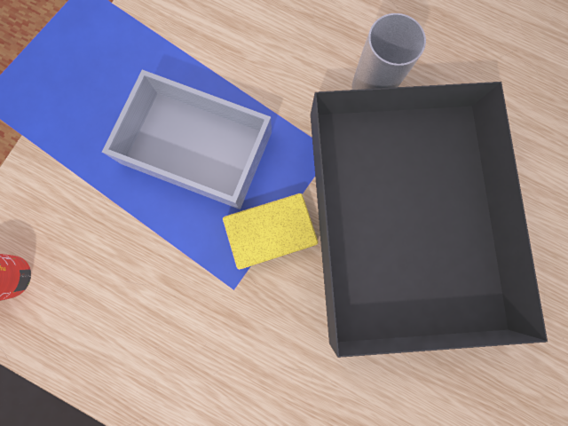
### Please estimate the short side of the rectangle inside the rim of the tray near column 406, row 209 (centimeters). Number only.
24

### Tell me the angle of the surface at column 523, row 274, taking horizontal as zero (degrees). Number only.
90

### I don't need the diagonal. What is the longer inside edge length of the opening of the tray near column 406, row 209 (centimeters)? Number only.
32

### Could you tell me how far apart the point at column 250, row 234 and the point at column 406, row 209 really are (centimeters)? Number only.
22

